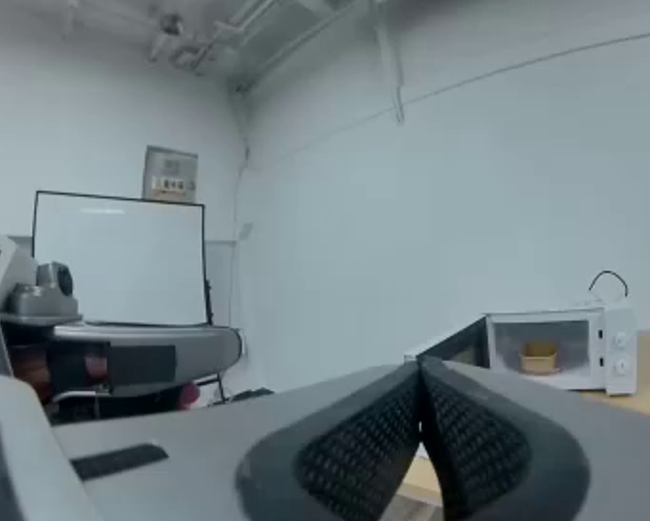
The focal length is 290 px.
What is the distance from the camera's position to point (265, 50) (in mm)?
2140

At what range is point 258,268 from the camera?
8.129ft

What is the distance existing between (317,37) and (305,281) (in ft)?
6.135

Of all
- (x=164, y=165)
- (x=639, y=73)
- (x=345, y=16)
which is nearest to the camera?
(x=639, y=73)

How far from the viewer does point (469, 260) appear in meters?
1.254

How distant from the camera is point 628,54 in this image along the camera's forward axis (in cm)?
59.0

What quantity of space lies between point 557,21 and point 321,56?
1650 millimetres

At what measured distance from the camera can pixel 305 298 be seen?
6.840ft

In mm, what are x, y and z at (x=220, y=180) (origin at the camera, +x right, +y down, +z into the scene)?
(-914, -650, 2488)

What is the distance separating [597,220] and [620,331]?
0.659m

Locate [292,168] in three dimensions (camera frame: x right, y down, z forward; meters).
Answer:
(-0.260, -0.664, 2.137)

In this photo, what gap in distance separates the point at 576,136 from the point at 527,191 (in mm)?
347

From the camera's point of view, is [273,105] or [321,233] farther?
[273,105]

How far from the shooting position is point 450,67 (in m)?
1.236

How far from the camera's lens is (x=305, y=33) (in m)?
1.886

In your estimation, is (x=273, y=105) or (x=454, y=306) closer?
(x=454, y=306)

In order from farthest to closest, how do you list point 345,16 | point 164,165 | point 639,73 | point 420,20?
point 164,165 > point 345,16 > point 420,20 > point 639,73

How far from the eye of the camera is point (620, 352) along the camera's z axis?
17.60 inches

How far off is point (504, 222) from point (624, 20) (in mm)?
1213

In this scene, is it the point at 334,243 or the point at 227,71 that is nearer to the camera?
the point at 334,243

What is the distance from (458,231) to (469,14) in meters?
1.276

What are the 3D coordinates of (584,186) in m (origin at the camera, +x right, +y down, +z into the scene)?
(1.060, -0.290, 0.846)

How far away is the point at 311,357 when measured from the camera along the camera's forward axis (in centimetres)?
209.7
